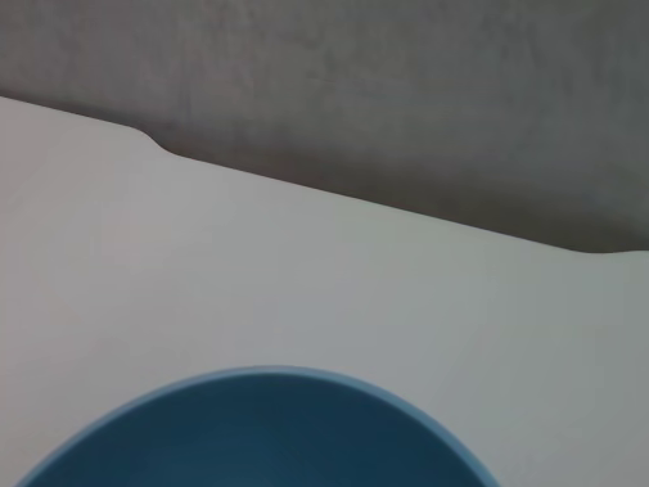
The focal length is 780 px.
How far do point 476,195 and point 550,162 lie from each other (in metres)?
0.060

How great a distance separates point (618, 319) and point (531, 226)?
11.9 centimetres

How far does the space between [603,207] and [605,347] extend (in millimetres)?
130

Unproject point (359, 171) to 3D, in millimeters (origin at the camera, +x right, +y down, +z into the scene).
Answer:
(26, -55, 589)

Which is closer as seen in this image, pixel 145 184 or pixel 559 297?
pixel 559 297

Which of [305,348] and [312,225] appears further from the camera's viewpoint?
[312,225]

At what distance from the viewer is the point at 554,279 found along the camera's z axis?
48.7cm

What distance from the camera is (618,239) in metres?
0.543

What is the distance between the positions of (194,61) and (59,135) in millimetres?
122

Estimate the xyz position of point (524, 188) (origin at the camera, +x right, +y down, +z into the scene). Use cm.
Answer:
(14.2, -3.9, 54.6)

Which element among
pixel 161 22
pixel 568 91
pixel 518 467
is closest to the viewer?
pixel 518 467

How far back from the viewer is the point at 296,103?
576 mm

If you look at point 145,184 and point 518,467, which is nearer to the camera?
point 518,467

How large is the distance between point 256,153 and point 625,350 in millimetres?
315

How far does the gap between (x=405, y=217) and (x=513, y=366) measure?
0.495 ft

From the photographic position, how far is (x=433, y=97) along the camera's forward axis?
0.532 metres

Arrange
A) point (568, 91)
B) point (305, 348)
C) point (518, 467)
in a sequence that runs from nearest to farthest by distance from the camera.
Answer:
point (518, 467), point (305, 348), point (568, 91)

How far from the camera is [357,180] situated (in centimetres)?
59.4

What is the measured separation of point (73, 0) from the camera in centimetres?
59.7

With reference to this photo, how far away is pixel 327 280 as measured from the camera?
0.477 metres

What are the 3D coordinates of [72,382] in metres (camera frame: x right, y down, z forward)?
(-0.127, 0.070, 0.400)

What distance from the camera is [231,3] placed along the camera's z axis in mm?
548

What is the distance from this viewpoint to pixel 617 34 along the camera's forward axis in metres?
0.465
